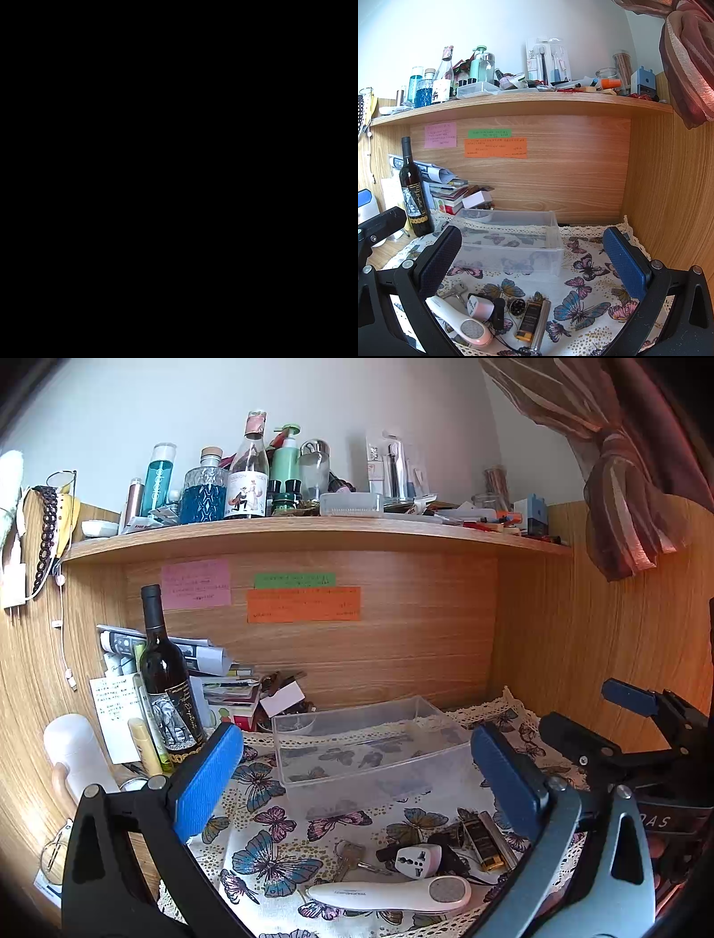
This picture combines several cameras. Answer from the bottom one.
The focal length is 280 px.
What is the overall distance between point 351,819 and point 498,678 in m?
0.454

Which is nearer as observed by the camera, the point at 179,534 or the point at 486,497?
the point at 179,534

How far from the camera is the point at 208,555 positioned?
41.5cm

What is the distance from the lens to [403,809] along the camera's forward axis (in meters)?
0.304

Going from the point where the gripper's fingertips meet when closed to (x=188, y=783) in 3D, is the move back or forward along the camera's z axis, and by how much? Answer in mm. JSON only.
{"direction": "back", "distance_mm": 65}

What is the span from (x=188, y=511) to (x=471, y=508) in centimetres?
40.5

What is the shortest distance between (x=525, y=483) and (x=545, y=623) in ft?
1.059

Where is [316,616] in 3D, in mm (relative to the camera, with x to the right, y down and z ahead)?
(-73, -54, 492)

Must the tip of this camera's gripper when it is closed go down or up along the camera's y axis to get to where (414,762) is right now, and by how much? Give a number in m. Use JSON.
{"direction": "down", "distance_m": 0.101}

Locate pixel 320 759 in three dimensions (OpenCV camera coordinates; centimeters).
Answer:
(-5.7, 18.0, 40.7)

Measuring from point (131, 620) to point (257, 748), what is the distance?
358mm

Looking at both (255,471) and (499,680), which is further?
(499,680)

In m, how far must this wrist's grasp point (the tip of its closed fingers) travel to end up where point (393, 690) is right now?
0.441

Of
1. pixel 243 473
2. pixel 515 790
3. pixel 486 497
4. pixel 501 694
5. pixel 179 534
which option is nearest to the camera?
pixel 515 790

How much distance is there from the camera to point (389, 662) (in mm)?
544

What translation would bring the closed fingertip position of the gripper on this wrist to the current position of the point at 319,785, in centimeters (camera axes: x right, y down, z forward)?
(-4.0, 11.4, 13.6)

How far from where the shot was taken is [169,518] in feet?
0.822

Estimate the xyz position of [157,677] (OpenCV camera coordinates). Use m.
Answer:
(-0.246, 0.038, 0.271)

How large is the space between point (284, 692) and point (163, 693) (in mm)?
203

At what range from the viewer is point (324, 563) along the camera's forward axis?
0.469 m

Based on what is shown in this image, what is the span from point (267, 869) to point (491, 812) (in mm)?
279

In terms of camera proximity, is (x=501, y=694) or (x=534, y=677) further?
(x=501, y=694)

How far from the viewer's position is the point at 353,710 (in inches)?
17.06

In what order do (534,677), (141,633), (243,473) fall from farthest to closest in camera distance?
1. (534,677)
2. (141,633)
3. (243,473)

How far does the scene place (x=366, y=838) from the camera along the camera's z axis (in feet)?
0.847

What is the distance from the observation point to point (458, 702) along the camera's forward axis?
604mm

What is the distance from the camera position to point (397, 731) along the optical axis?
1.595 ft
